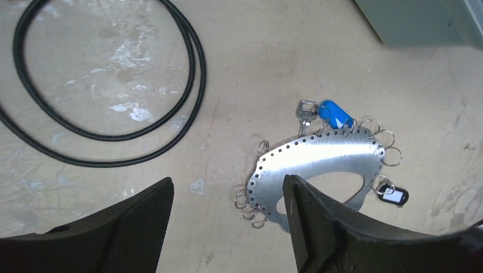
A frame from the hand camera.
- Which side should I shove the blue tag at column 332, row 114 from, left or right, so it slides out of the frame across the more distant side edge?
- Right.
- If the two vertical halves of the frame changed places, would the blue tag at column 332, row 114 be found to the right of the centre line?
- No.
